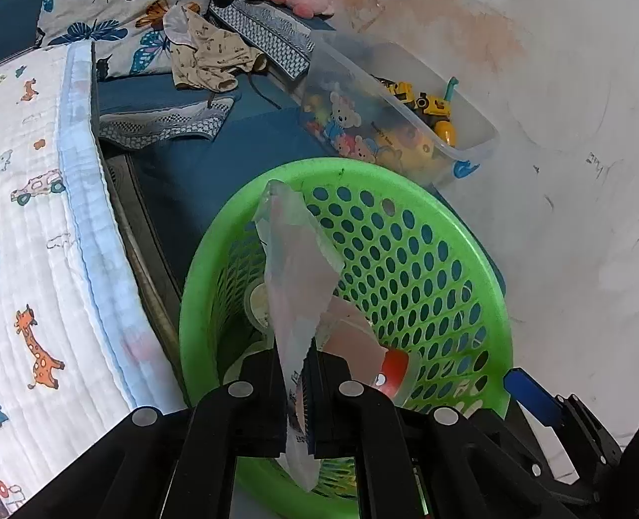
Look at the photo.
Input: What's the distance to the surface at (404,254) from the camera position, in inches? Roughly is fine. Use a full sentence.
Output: The distance from the camera to the surface at (404,254) is 12 inches.
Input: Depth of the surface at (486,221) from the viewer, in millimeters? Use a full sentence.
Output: Seen from the camera, the surface at (486,221) lies at a depth of 757 millimeters.
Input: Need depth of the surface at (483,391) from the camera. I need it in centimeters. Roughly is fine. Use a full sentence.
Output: Along the camera's viewing axis, the surface at (483,391) is 23 centimeters out.
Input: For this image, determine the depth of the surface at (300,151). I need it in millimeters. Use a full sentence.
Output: Looking through the camera, the surface at (300,151) is about 688 millimeters away.
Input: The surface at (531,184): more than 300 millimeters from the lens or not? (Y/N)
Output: Y.
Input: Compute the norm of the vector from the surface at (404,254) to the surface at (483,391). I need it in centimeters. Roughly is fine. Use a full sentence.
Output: The vector from the surface at (404,254) to the surface at (483,391) has a length of 16 centimeters.
